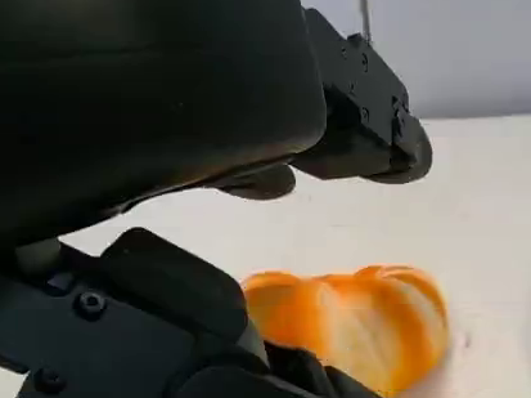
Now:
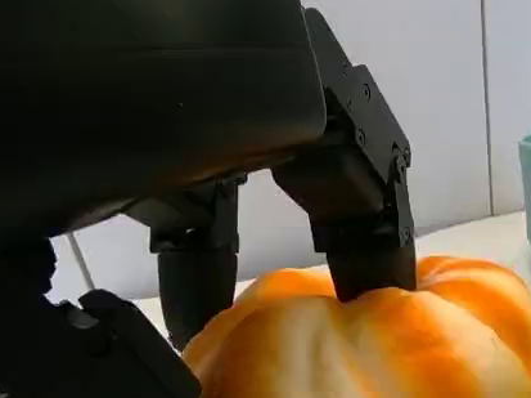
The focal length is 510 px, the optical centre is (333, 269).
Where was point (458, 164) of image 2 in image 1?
out of view
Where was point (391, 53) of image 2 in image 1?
out of view
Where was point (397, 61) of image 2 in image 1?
out of view
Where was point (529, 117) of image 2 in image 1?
out of view
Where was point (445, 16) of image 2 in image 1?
out of view
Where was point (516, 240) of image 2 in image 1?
out of view
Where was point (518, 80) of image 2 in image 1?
out of view
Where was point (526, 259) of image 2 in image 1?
out of view
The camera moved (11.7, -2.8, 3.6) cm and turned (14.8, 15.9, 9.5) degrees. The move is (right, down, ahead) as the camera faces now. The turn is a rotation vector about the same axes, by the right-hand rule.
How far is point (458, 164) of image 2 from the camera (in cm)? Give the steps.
Match in image 1: out of view, so can't triangulate
Estimated depth ≈ 44.5 cm
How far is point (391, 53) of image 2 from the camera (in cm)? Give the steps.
Match in image 1: out of view, so can't triangulate
Estimated depth ≈ 40.3 cm
